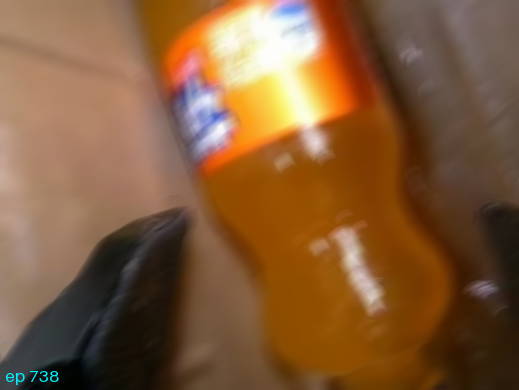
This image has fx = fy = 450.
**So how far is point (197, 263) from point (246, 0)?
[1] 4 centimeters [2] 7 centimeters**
2

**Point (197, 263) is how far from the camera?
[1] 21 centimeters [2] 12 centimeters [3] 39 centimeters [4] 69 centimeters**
2

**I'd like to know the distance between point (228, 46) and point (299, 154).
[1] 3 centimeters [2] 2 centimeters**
1

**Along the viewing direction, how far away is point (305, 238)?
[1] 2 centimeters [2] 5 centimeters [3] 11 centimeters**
3

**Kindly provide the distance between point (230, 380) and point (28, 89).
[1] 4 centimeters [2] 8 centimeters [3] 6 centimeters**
2

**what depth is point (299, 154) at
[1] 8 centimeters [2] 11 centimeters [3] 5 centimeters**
2

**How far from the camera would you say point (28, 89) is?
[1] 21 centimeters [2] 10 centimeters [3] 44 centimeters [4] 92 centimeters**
2

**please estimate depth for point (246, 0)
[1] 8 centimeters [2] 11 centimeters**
2

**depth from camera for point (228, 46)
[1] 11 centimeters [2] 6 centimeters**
1

